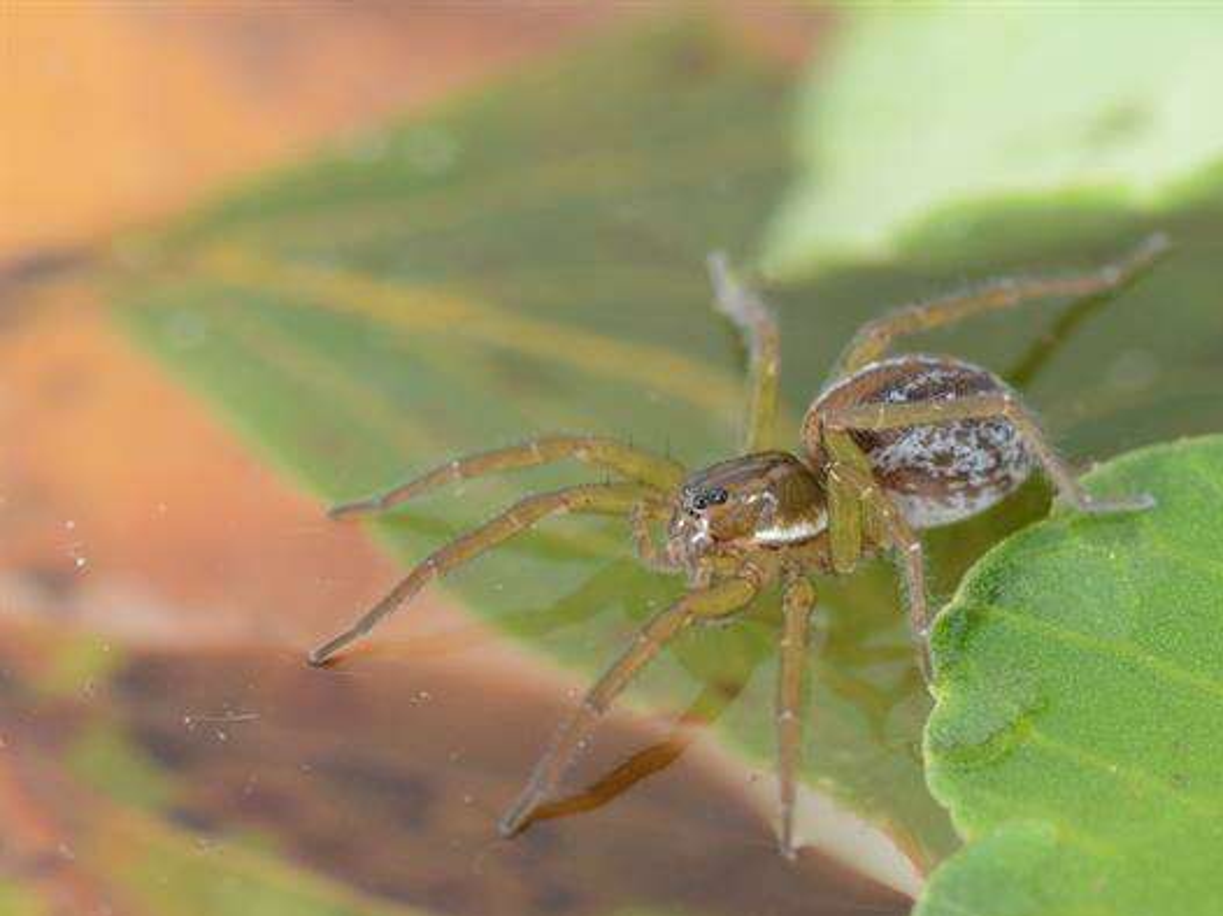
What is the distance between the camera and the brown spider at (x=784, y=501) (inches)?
4.2 inches
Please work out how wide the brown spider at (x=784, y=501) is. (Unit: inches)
0.9 inches
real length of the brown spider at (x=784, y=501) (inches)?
1.5 inches
